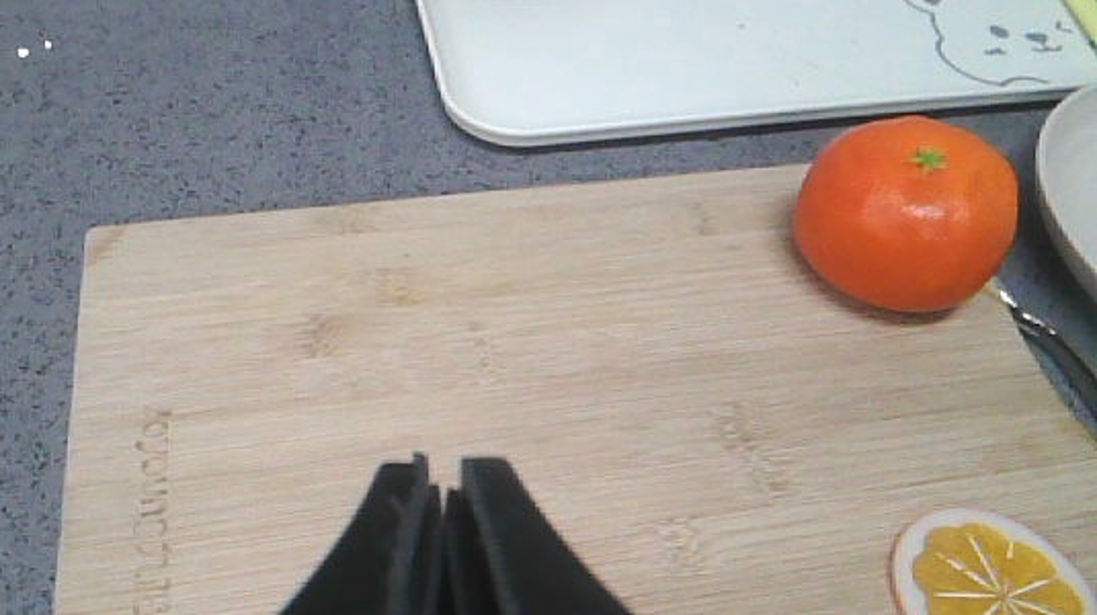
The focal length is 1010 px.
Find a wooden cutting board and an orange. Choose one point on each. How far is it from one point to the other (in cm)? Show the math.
Wooden cutting board: pixel (730, 431), depth ~ 33.0 cm
Orange: pixel (907, 203), depth ~ 33.8 cm
Difference in the image plane ~ 9.6 cm
Depth difference = 33.8 - 33.0 = 0.8 cm
Total distance = sqrt(difference in the image plane**2 + depth difference**2) = sqrt(9.6**2 + 0.8**2) = 9.6 cm
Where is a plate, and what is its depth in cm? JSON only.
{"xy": [1067, 144], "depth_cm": 44.5}
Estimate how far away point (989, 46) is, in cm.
50.5
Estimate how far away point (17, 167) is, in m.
0.416
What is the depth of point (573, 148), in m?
0.442
